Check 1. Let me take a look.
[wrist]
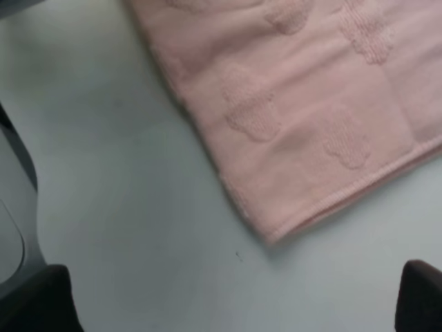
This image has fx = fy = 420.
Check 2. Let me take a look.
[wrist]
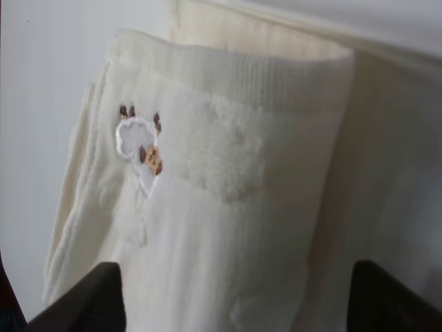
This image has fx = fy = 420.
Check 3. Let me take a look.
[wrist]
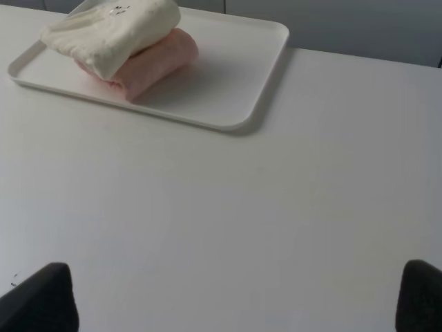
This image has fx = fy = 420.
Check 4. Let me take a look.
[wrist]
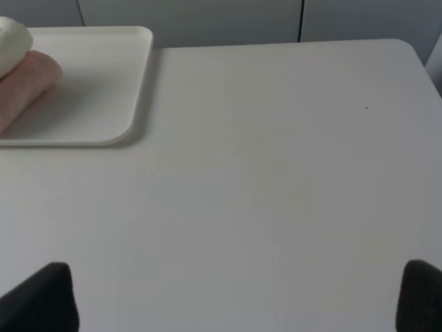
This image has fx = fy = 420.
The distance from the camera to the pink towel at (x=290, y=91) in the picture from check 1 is 24.8 centimeters.
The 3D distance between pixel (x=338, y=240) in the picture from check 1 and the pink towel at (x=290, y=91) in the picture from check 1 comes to 9.5 centimeters.
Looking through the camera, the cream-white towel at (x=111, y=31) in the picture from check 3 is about 54.9 centimeters away.
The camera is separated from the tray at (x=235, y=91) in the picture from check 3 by 59.1 centimeters.
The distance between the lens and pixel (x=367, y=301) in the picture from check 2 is 10.5 centimeters.
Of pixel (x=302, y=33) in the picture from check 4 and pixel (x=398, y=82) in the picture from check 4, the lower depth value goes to pixel (x=398, y=82) in the picture from check 4.
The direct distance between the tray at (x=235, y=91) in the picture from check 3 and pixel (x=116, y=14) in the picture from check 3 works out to 18.9 centimeters.
